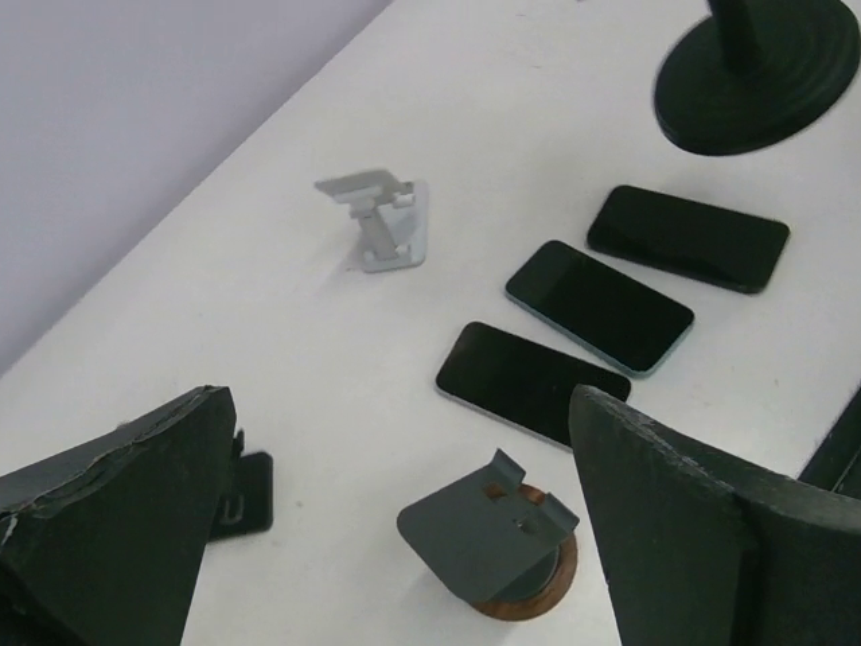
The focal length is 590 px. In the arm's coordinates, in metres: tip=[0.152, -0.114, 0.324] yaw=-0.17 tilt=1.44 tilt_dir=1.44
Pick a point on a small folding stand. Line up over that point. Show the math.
Small folding stand: at (486, 530)
Going straight down, the gripper lands at: (525, 564)
Offset right in the image ≈ -0.019 m
Offset up in the image ≈ 0.019 m
Image right, in the arm's axes = (cos(yaw), sin(yaw)) = (cos(-0.17), sin(-0.17)) = (0.986, -0.169)
Image up, in the arm's axes = (-sin(yaw), cos(yaw)) = (0.169, 0.986)
Move = offset right * image right + offset up * image up = -0.019 * (0.986, -0.169) + 0.019 * (0.169, 0.986) = (-0.016, 0.022) m
New position = tip + move = (0.152, -0.114) + (-0.016, 0.022) = (0.136, -0.092) m
Distance to move = sqrt((-0.016)^2 + 0.022^2) = 0.027 m
Lined up before moving (within 0.02 m)? 0.027 >= 0.02, so no
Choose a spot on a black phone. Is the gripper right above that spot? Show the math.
Black phone: at (580, 295)
Going straight down, the gripper lands at: (525, 564)
Offset right in the image ≈ 0.060 m
Offset up in the image ≈ 0.222 m
Image right, in the arm's axes = (cos(yaw), sin(yaw)) = (cos(-0.17), sin(-0.17)) = (0.986, -0.169)
Image up, in the arm's axes = (-sin(yaw), cos(yaw)) = (0.169, 0.986)
Move = offset right * image right + offset up * image up = 0.060 * (0.986, -0.169) + 0.222 * (0.169, 0.986) = (0.097, 0.209) m
New position = tip + move = (0.152, -0.114) + (0.097, 0.209) = (0.249, 0.095) m
Distance to move = sqrt(0.097^2 + 0.209^2) = 0.230 m
Lined up (within 0.02 m)? 0.230 >= 0.02, so no
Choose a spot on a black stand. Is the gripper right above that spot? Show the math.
Black stand: at (759, 70)
Going straight down, the gripper lands at: (525, 564)
Offset right in the image ≈ 0.180 m
Offset up in the image ≈ 0.248 m
Image right, in the arm's axes = (cos(yaw), sin(yaw)) = (cos(-0.17), sin(-0.17)) = (0.986, -0.169)
Image up, in the arm's axes = (-sin(yaw), cos(yaw)) = (0.169, 0.986)
Move = offset right * image right + offset up * image up = 0.180 * (0.986, -0.169) + 0.248 * (0.169, 0.986) = (0.219, 0.214) m
New position = tip + move = (0.152, -0.114) + (0.219, 0.214) = (0.371, 0.100) m
Distance to move = sqrt(0.219^2 + 0.214^2) = 0.306 m
Lined up (within 0.02 m)? 0.306 >= 0.02, so no
